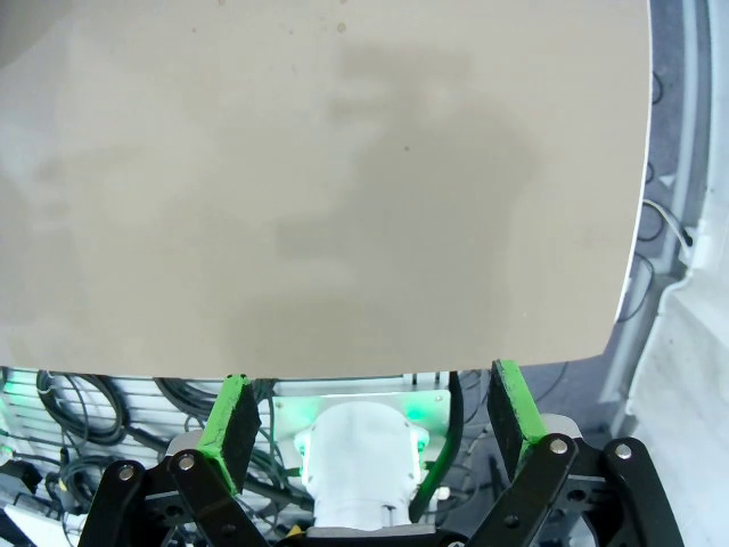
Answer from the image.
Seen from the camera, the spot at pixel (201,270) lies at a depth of 29.4 centimeters.
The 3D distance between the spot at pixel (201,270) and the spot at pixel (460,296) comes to 19.7 centimeters.
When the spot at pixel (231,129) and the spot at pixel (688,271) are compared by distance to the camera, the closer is the spot at pixel (231,129).
